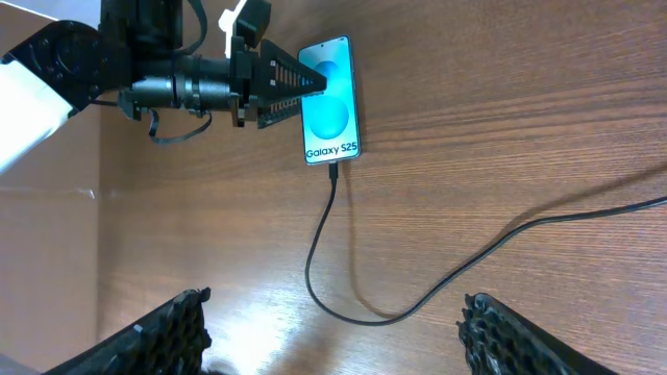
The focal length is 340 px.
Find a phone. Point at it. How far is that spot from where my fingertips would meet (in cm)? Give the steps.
Where the fingertips would meet: pixel (329, 310), depth ~ 9.5 cm
Phone: pixel (331, 145), depth ~ 40.3 cm
Forward = object depth - fingertip depth = 40.3 - 9.5 = 30.8 cm
Right of the fingertips ~ 0.2 cm
Down from the fingertips ~ -8.3 cm
Distance = sqrt(forward**2 + right**2 + down**2) = sqrt(30.8**2 + 0.2**2 + (-8.3)**2) = 31.9 cm
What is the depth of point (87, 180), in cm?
81.6
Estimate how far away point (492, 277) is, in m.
0.299
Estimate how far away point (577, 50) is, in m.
0.270
